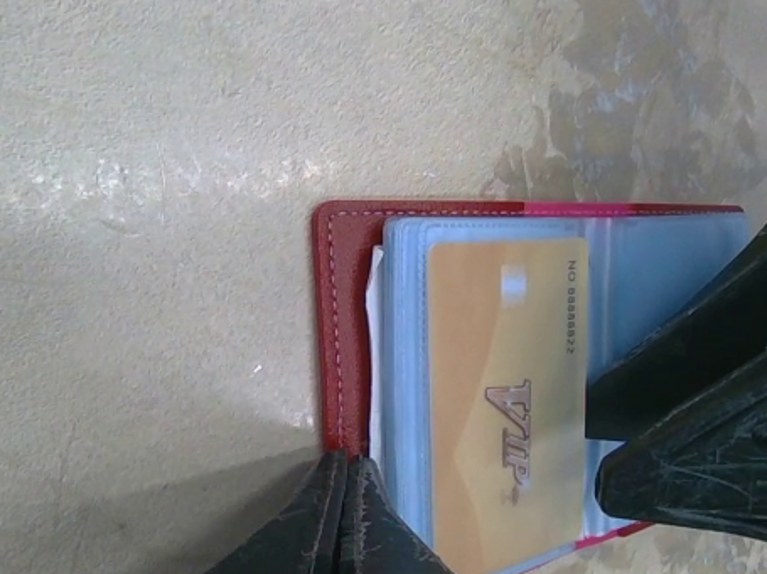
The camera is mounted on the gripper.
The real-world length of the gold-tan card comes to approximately 8.4 cm.
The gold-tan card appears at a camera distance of 16.1 cm.
